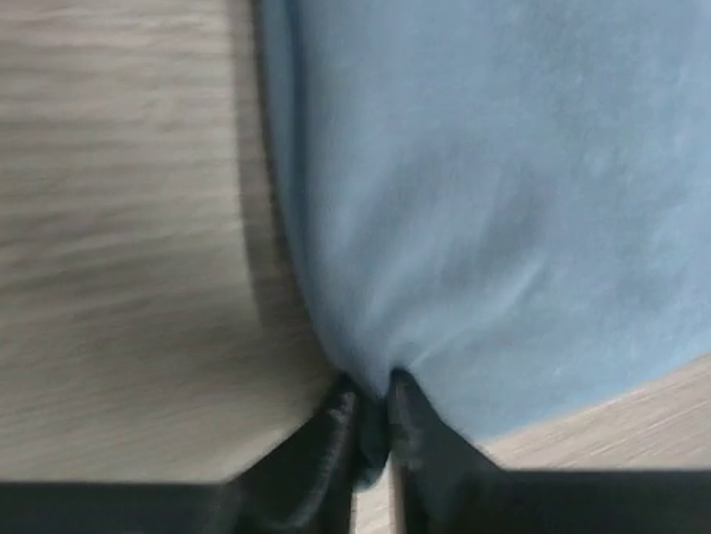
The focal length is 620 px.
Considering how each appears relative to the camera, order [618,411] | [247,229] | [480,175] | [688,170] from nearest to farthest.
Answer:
[247,229]
[480,175]
[688,170]
[618,411]

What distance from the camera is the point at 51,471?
0.395 feet

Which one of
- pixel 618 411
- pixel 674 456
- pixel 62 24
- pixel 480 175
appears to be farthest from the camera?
pixel 674 456

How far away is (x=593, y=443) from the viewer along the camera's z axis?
0.218 m

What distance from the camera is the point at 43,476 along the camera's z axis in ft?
0.393

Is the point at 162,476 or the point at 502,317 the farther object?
the point at 502,317

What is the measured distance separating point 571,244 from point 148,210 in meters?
0.113

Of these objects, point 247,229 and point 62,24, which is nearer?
point 62,24

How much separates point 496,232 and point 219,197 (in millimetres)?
70

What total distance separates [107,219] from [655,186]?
0.151 meters

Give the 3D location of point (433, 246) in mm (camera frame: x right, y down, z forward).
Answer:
(18, -5, 146)

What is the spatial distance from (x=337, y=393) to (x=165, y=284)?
0.040 meters

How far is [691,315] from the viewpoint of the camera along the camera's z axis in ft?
0.695

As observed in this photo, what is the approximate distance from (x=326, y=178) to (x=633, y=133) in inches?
3.76

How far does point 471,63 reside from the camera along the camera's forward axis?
0.456 ft

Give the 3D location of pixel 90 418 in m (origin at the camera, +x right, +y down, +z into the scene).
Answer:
(-0.052, 0.030, 0.122)

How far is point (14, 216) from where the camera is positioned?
106 mm

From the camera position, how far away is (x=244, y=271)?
0.130m

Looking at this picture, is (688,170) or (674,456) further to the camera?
(674,456)

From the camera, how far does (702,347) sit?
225mm

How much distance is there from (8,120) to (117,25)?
2.3cm

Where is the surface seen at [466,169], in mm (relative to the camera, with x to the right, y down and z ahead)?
(26, -23, 146)

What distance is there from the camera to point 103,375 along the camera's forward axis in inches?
4.74
